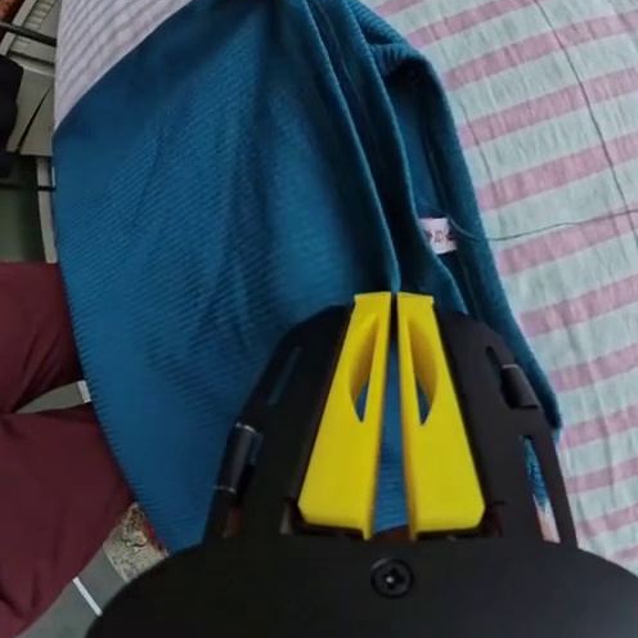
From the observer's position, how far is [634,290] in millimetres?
157

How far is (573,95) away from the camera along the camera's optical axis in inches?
6.09

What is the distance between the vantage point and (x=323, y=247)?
22.8 centimetres

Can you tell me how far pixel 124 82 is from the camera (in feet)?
0.964

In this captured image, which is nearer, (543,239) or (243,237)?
(543,239)

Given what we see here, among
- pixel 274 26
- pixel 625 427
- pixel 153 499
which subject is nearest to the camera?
pixel 625 427

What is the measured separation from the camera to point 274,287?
24.5cm

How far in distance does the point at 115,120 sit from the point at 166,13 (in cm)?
15.7

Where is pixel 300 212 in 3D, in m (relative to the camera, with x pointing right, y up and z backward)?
(-0.014, 0.069, -0.231)

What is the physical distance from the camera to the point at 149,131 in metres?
0.290

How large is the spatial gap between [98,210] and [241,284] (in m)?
0.189

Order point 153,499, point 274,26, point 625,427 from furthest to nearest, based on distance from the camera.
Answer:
1. point 153,499
2. point 274,26
3. point 625,427

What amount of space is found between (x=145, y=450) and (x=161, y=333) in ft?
0.371

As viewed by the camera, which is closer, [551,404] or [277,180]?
[551,404]

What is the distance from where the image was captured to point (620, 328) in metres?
0.164

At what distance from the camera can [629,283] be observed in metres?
0.158

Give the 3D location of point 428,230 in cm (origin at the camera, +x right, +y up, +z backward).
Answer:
(6.3, 5.2, -20.0)

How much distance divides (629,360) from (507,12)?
0.804 feet

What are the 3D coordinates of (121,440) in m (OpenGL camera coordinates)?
(-0.194, -0.115, -0.318)

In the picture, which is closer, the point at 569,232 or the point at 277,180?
the point at 569,232

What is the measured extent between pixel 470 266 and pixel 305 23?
0.204 m

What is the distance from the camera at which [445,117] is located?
183 mm

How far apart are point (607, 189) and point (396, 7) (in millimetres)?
196
